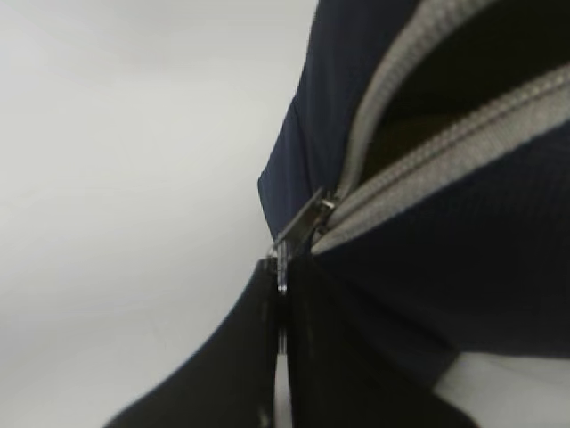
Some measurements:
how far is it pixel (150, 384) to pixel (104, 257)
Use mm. 63
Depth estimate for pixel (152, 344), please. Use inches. 7.8
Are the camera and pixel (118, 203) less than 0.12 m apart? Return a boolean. False
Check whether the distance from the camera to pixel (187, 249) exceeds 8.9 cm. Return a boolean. True
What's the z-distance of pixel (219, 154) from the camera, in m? 0.248
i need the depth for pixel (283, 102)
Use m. 0.271
